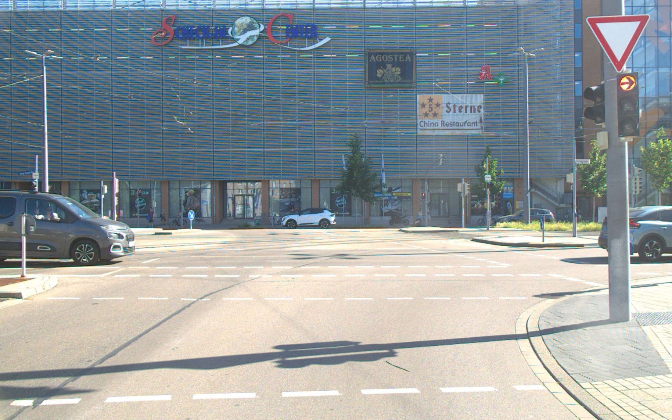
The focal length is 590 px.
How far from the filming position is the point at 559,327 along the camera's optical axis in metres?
7.59

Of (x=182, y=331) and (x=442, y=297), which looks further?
(x=442, y=297)

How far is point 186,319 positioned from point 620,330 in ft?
18.5

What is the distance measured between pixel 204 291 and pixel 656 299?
7.72m

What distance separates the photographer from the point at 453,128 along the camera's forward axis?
62023 mm

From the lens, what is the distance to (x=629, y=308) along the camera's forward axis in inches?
348

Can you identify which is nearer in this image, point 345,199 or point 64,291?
point 64,291

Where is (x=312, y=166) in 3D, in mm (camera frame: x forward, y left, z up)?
(62553, 2473, 4382)

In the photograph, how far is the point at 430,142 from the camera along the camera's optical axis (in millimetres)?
62330

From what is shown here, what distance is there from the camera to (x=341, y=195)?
63129 mm

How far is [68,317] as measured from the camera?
8.08 meters

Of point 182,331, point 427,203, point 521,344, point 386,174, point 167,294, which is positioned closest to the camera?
point 521,344

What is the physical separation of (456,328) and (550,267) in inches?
328

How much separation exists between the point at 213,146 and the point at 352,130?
14.8 metres

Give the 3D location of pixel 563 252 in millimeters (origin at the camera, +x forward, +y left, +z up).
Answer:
(19377, -7497, -1319)

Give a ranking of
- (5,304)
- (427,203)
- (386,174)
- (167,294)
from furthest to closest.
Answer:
(386,174) > (427,203) > (167,294) > (5,304)

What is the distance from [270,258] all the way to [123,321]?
8.79 m

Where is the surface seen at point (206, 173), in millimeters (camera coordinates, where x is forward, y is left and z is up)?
(63116, 13685, 3665)

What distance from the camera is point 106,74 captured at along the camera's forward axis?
63218 mm

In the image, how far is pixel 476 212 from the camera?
62.6m

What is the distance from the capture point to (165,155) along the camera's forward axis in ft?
207

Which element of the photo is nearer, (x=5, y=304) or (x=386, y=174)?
(x=5, y=304)

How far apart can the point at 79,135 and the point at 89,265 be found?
176 ft
